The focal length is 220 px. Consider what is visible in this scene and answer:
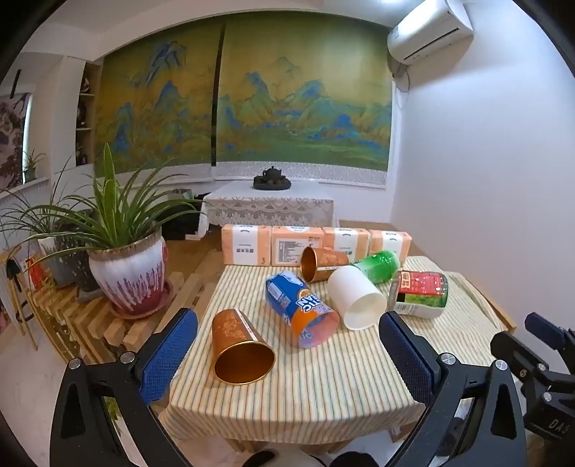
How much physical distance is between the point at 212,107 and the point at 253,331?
184.4 cm

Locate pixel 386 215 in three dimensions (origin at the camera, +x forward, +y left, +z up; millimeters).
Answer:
(1900, -898, 268)

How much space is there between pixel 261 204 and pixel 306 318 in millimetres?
946

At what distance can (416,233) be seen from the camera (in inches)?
57.77

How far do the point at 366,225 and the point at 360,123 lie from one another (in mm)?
878

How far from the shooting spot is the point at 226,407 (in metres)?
0.20

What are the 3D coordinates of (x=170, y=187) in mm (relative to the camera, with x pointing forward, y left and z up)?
(1747, 1072, 515)

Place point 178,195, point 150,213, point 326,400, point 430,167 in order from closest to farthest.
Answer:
point 326,400 → point 150,213 → point 430,167 → point 178,195

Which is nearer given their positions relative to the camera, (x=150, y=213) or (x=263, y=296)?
(x=150, y=213)

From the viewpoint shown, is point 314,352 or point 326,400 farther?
point 314,352

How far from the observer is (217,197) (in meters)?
1.14

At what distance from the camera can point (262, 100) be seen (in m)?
1.50

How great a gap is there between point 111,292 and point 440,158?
5.461ft

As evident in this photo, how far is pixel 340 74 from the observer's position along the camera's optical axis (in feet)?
4.58

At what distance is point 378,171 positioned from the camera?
1739 millimetres

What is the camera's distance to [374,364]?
262 millimetres

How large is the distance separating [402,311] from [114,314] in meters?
0.53

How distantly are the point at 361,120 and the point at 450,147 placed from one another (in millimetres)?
818

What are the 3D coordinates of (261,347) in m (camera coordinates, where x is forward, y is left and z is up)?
(0.251, 0.034, -0.127)

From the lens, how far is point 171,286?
422 mm

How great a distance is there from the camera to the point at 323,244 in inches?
19.40

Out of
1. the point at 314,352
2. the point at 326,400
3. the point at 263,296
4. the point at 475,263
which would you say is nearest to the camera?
the point at 326,400

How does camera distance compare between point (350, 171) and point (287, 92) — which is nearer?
point (287, 92)
